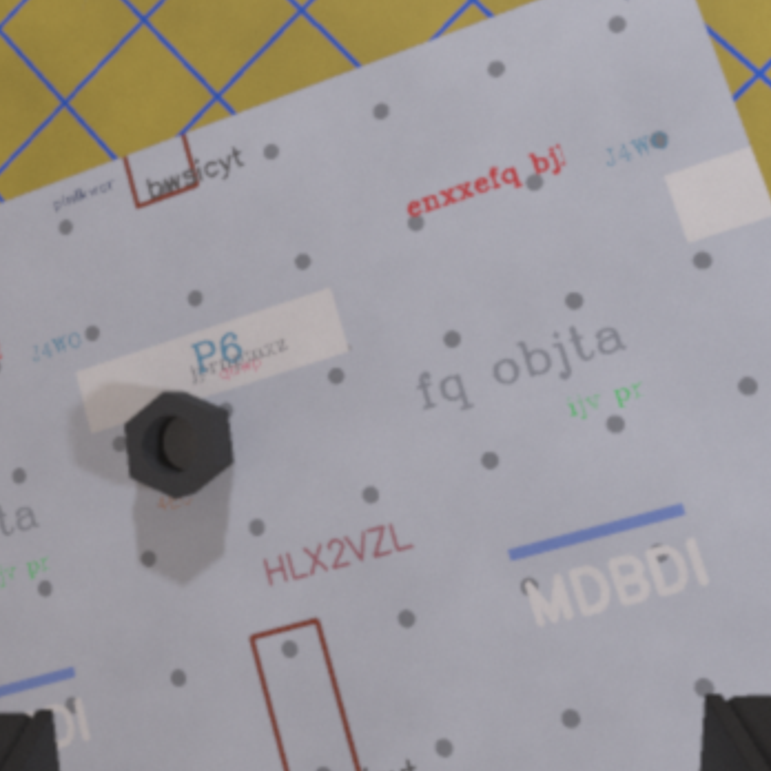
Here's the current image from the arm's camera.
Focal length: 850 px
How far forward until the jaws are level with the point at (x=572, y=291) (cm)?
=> Looks like 24.1 cm.
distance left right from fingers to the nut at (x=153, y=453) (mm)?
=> Looks like 91 mm to the left.
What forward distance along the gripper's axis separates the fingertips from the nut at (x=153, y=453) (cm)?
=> 24.6 cm.
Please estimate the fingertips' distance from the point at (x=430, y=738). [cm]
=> Estimated at 25.7 cm.
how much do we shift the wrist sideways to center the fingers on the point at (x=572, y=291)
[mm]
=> Maybe 81 mm to the right.
